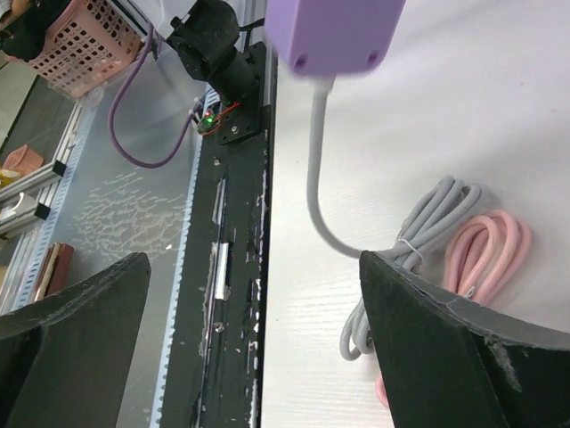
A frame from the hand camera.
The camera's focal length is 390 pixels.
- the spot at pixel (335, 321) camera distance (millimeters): 350
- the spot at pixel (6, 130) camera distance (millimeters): 3847
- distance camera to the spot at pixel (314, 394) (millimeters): 327
